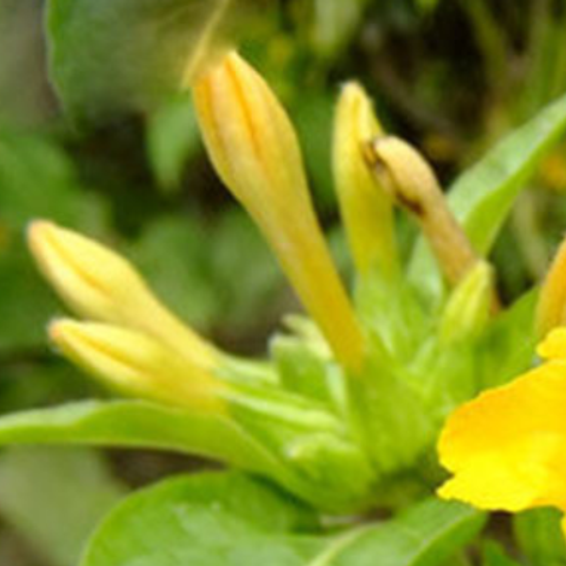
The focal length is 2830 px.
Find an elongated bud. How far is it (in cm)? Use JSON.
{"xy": [274, 193], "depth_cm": 19.3}
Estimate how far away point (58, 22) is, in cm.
13.6
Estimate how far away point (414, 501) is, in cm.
20.1
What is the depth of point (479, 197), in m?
0.204
